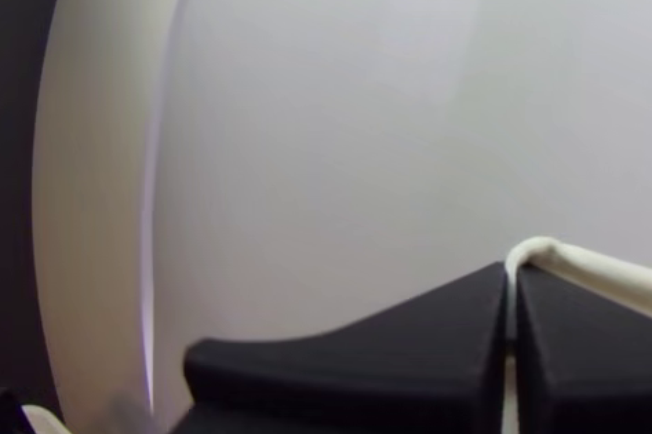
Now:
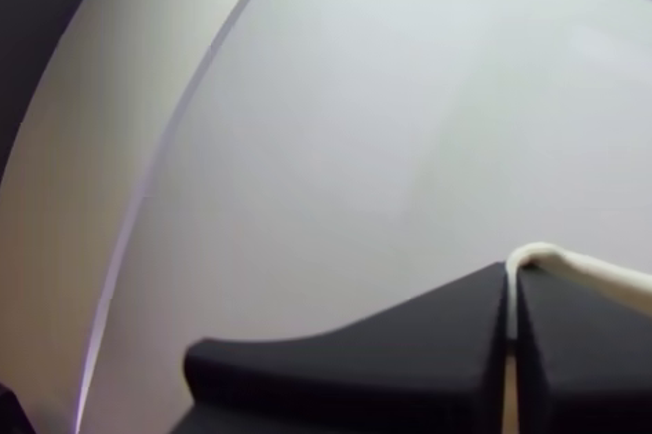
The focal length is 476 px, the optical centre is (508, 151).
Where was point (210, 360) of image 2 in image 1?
on the gripper
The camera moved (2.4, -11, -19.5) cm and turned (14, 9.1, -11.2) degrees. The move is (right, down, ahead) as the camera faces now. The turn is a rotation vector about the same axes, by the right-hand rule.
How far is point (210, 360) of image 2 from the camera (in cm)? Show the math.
In image 1: it moves with the camera, so can't triangulate
Depth ≈ 3.9 cm
